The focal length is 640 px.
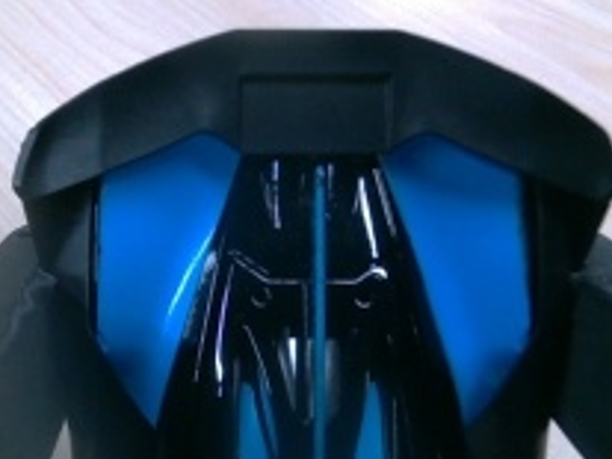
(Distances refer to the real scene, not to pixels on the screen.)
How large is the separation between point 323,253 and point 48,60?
0.255 m

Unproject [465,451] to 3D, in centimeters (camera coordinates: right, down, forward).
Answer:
(1.9, 2.6, 7.9)

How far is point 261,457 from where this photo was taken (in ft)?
0.259

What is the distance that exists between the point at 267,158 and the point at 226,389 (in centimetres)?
2.8

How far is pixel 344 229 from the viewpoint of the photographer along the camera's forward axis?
7.7cm

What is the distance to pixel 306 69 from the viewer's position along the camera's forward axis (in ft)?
0.229

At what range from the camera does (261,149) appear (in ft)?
0.235

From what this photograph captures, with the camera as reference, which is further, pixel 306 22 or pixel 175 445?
pixel 306 22

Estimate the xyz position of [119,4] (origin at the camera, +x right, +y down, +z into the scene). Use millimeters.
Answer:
(-91, -110, 304)

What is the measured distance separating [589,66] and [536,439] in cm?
24.7

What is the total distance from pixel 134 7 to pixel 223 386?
269 millimetres

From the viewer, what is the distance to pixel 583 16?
0.304 m

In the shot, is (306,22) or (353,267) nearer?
(353,267)

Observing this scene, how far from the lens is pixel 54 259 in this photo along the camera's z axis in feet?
0.245

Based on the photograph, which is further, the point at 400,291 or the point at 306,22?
the point at 306,22

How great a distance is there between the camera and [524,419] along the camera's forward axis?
0.080 meters

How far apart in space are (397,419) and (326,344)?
13mm

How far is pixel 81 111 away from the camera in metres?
0.071

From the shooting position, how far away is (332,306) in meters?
0.078

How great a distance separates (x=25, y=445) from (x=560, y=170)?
67 mm

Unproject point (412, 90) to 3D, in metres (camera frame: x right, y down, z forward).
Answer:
(0.012, -0.016, 0.073)
